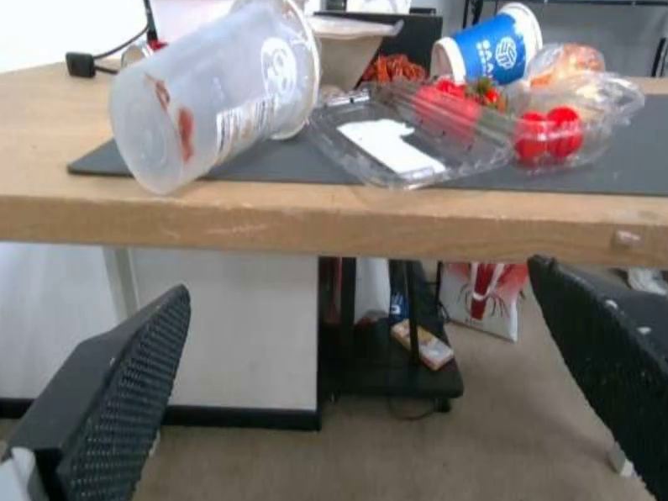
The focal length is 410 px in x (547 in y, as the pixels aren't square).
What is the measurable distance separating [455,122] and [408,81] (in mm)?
100

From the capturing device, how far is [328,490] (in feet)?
3.159

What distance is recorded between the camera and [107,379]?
3.04 inches

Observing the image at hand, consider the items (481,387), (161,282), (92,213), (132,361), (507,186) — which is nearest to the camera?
(132,361)

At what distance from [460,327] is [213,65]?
1388 millimetres

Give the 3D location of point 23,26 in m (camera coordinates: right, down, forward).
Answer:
(-0.611, -0.332, 0.778)

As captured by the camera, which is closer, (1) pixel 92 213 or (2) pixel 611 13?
(1) pixel 92 213

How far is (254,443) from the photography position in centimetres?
105.7

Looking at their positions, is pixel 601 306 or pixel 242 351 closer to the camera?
pixel 601 306

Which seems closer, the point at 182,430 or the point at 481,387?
the point at 182,430

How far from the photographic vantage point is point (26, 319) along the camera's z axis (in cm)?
98.7

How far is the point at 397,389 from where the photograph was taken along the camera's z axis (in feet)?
3.722

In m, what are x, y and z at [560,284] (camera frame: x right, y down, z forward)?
(0.056, 0.006, 0.102)

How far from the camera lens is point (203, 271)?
950 millimetres

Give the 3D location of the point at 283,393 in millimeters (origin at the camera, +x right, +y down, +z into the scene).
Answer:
(-130, 282, 1064)

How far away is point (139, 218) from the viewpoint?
0.226m

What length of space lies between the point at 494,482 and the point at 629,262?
0.908m

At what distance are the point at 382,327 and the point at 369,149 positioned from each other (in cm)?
105.5

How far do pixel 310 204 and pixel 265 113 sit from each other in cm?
7.0

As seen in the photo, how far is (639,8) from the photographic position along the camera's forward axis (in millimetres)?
2674

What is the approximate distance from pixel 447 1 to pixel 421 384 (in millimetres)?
2023

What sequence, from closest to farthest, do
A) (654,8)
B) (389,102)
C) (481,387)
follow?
(389,102), (481,387), (654,8)

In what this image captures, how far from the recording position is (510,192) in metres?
0.252
